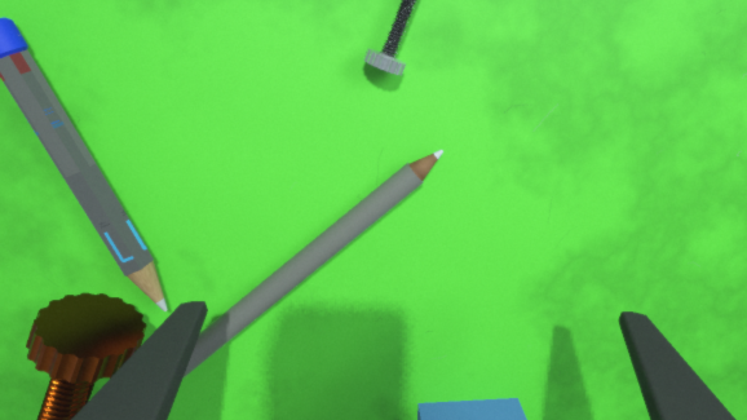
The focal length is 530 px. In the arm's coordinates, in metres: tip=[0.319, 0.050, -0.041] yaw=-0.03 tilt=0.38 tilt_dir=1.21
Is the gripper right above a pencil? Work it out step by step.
Pencil: pixel (75, 162)
Spot straight below the gripper: (397, 236)
Error right in the picture ≈ -0.090 m
Error up in the picture ≈ 0.030 m
Picture right, in the arm's axes = (cos(yaw), sin(yaw)) = (cos(-0.03), sin(-0.03)) = (1.000, -0.030)
Picture up, in the arm's axes = (-sin(yaw), cos(yaw)) = (0.030, 1.000)
Move = error right × picture right + error up × picture up = -0.090 × (1.000, -0.030) + 0.030 × (0.030, 1.000) = (-0.089, 0.033) m
Goal = tip + move = (0.319, 0.050) + (-0.089, 0.033) = (0.230, 0.083) m
Length of the move = √((-0.089)² + 0.033²) = 0.095 m
Lined up (within 0.02 m)? 0.095 ≥ 0.02, so no
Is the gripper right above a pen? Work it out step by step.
Pen: pixel (310, 257)
Spot straight below the gripper: (397, 236)
Error right in the picture ≈ -0.027 m
Error up in the picture ≈ -0.002 m
Picture right, in the arm's axes = (cos(yaw), sin(yaw)) = (cos(-0.03), sin(-0.03)) = (1.000, -0.030)
Picture up, in the arm's axes = (-sin(yaw), cos(yaw)) = (0.030, 1.000)
Move = error right × picture right + error up × picture up = -0.027 × (1.000, -0.030) + (-0.002) × (0.030, 1.000) = (-0.027, -0.001) m
Goal = tip + move = (0.319, 0.050) + (-0.027, -0.001) = (0.292, 0.049) m
Length of the move = √((-0.027)² + (-0.001)²) = 0.027 m
Lined up (within 0.02 m)? 0.027 ≥ 0.02, so no
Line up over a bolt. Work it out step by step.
Bolt: pixel (397, 27)
Spot straight below the gripper: (397, 236)
Error right in the picture ≈ -0.001 m
Error up in the picture ≈ 0.068 m
Picture right, in the arm's axes = (cos(yaw), sin(yaw)) = (cos(-0.03), sin(-0.03)) = (1.000, -0.030)
Picture up, in the arm's axes = (-sin(yaw), cos(yaw)) = (0.030, 1.000)
Move = error right × picture right + error up × picture up = -0.001 × (1.000, -0.030) + 0.068 × (0.030, 1.000) = (0.001, 0.068) m
Goal = tip + move = (0.319, 0.050) + (0.001, 0.068) = (0.320, 0.118) m
Length of the move = √(0.001² + 0.068²) = 0.068 m
Lined up before moving (within 0.02 m)? 0.068 ≥ 0.02, so no
